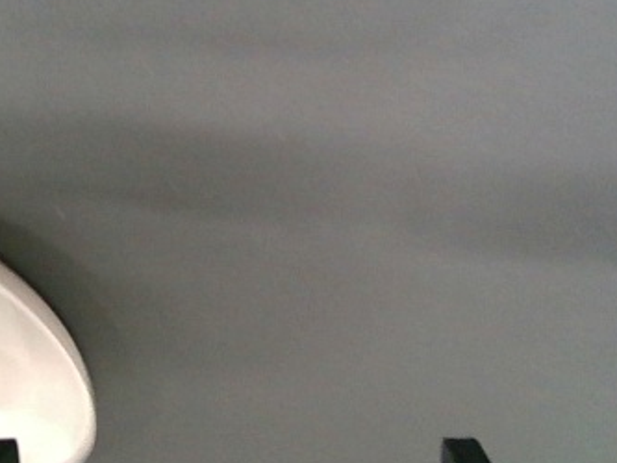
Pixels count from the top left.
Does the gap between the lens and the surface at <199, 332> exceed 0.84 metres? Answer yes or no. no
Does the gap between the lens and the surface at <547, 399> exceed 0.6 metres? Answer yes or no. no
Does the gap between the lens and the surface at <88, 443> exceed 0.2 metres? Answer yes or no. yes
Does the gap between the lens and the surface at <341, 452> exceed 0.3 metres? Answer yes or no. yes
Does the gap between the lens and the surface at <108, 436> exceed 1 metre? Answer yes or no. no
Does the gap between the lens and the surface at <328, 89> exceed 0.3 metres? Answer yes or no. no
